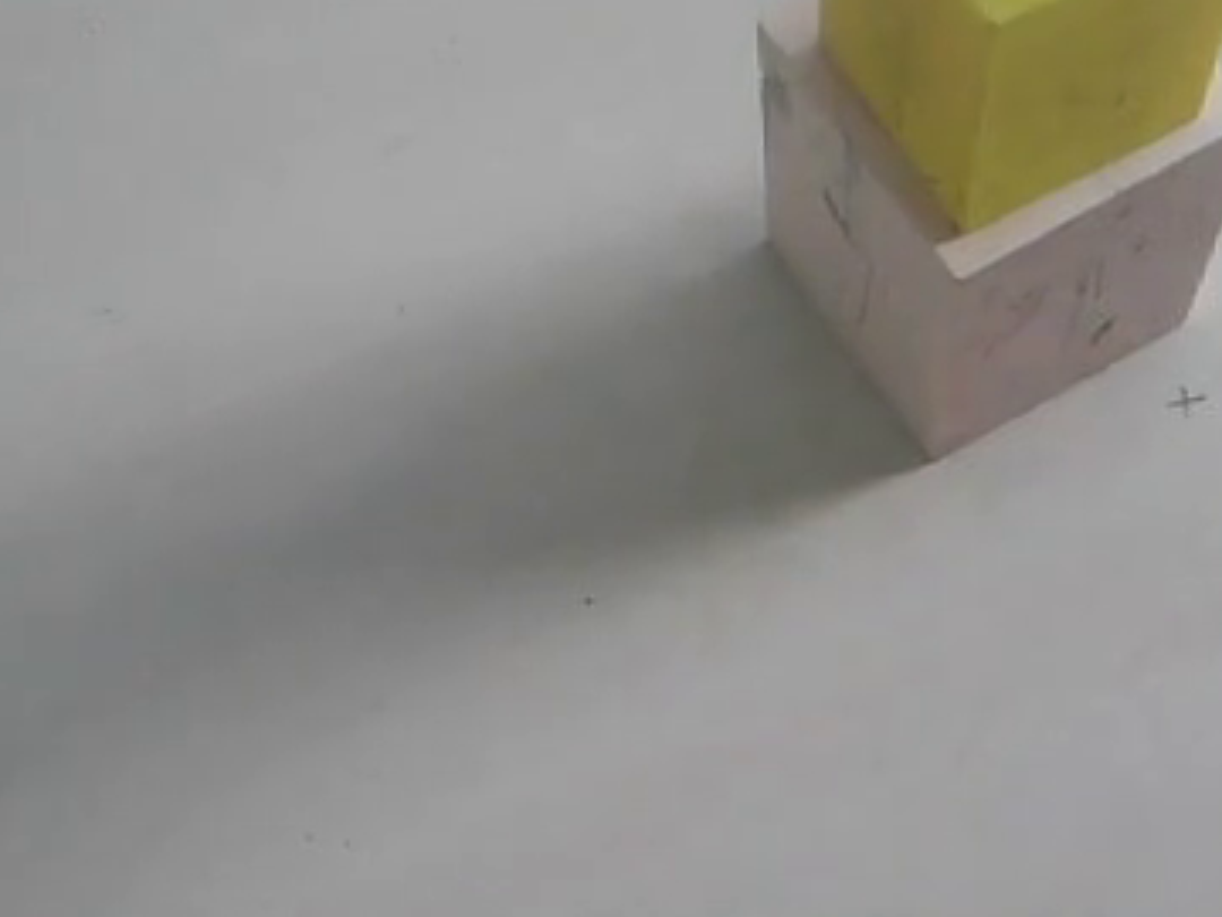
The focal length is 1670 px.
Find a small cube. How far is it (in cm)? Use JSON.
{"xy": [1030, 25], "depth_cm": 29.7}
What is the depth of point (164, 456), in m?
0.419
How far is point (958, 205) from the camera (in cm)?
34.2
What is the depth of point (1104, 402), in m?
0.419
